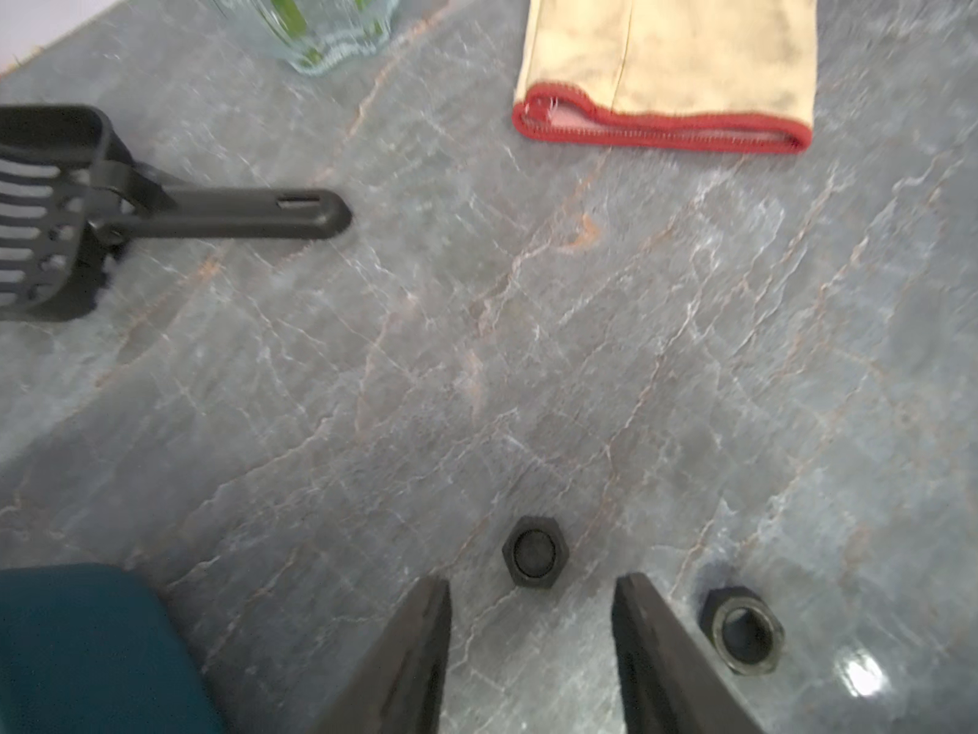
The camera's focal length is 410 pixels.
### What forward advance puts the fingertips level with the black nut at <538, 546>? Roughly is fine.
0.04 metres

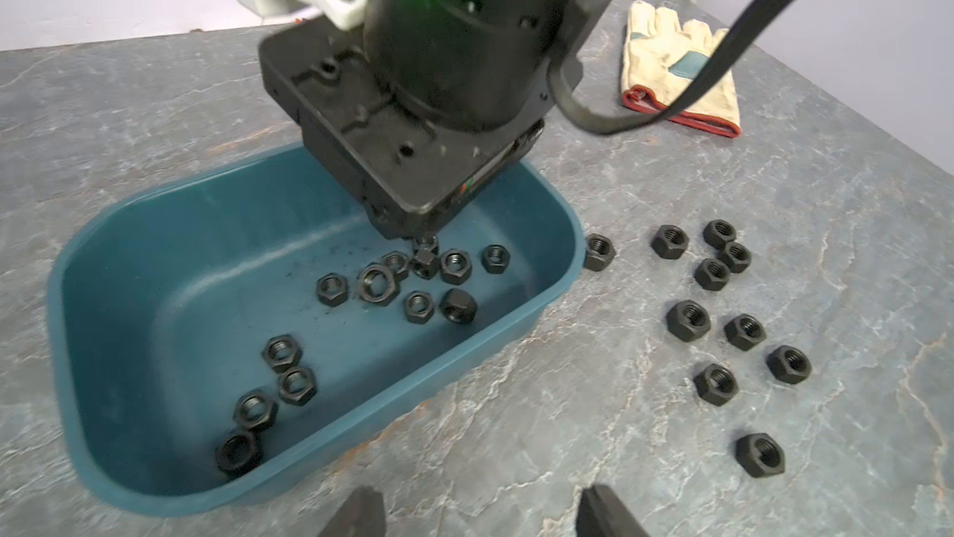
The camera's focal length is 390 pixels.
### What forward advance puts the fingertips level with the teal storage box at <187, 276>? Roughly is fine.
0.15 metres

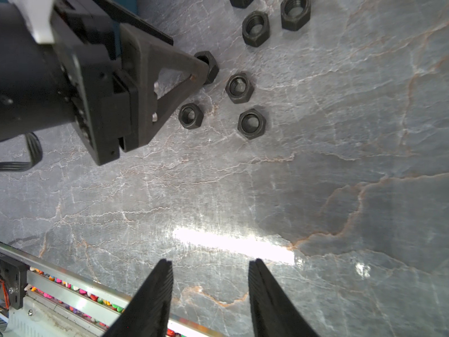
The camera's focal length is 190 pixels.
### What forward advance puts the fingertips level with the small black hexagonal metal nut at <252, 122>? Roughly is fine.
0.09 metres

